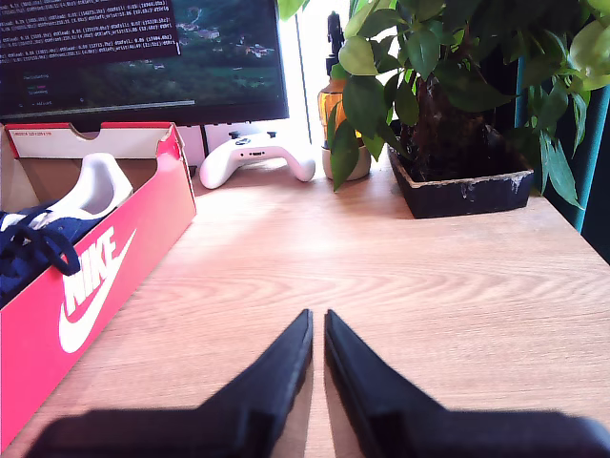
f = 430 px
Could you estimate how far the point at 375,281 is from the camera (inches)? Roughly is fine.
14 inches.

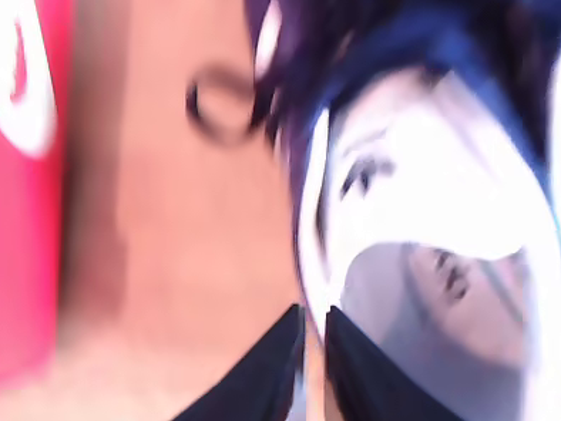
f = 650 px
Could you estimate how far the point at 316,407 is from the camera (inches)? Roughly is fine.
11 inches.

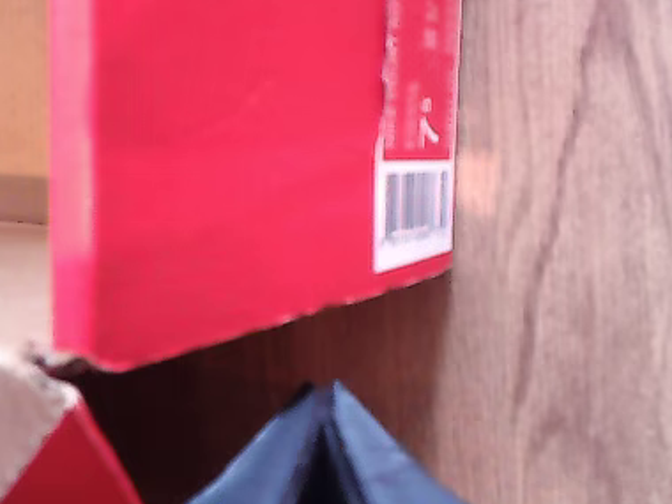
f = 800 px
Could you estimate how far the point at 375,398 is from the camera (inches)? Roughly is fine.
8 inches.

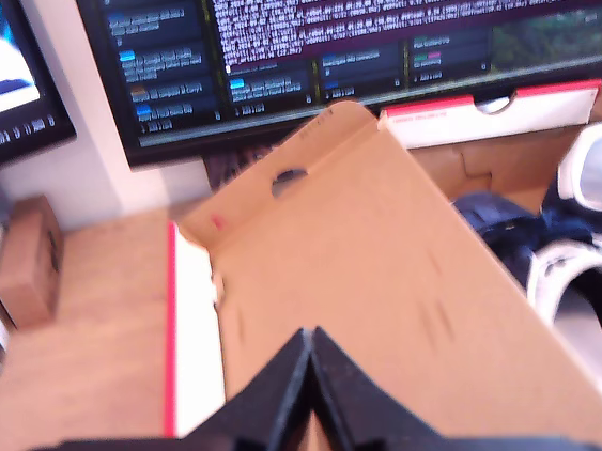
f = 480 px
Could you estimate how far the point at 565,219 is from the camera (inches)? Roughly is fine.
13 inches.

